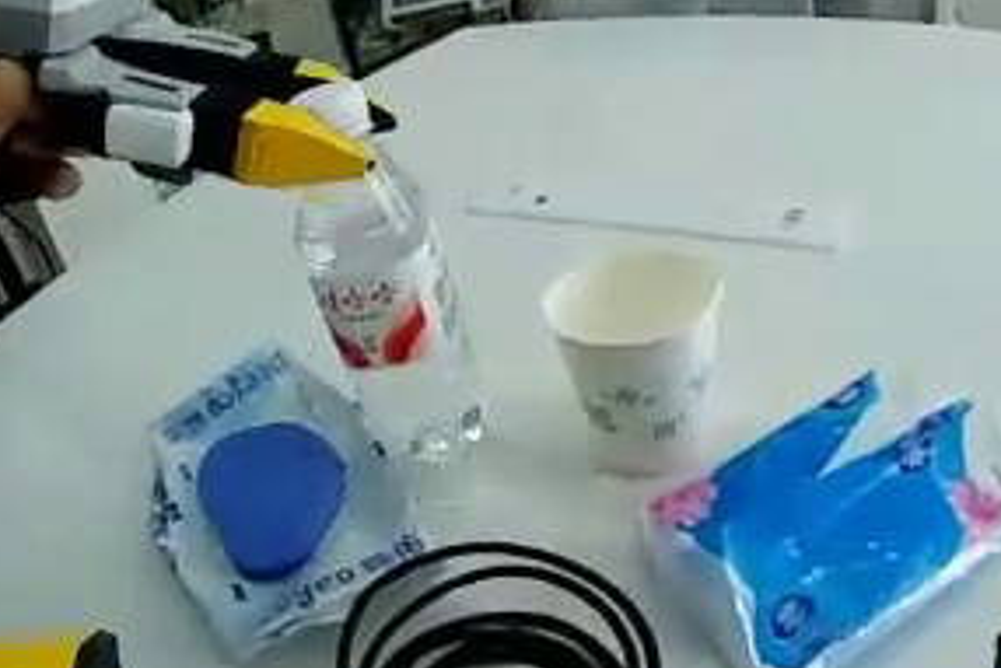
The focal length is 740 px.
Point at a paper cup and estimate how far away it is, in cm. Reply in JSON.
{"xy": [635, 316], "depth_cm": 32.2}
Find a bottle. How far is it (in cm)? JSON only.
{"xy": [372, 250], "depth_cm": 27.3}
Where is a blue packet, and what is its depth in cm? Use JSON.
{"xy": [799, 547], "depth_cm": 25.4}
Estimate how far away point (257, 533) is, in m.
0.34
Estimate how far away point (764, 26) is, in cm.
95.4
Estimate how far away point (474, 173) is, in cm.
67.9
